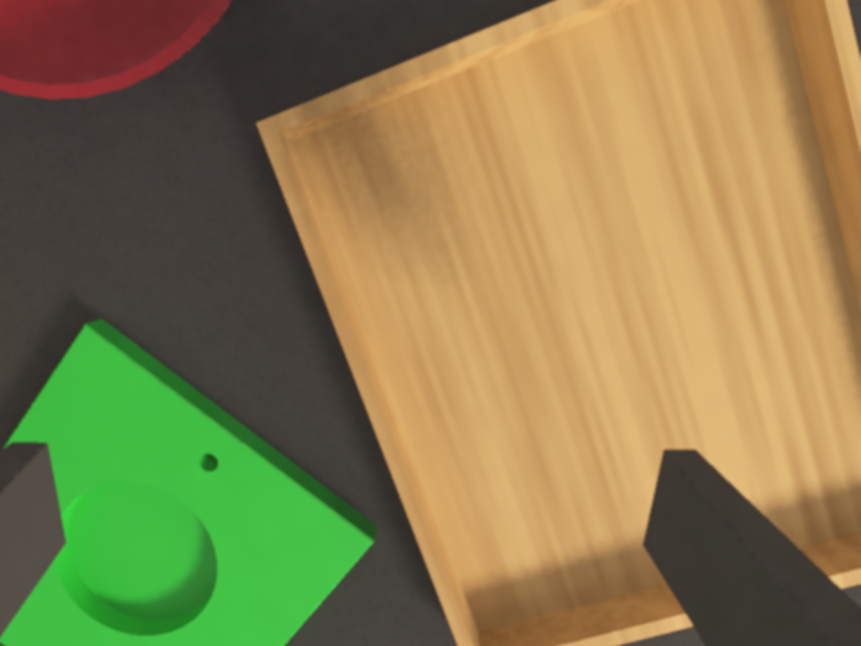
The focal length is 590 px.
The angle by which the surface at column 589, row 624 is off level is 90 deg.
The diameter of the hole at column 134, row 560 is 1.9 inches.
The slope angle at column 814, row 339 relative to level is 0 deg.
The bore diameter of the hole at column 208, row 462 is 0.2 inches.
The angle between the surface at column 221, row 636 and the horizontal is 0 deg.
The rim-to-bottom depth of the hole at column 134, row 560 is 0.3 inches.
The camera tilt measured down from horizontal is 79 deg.
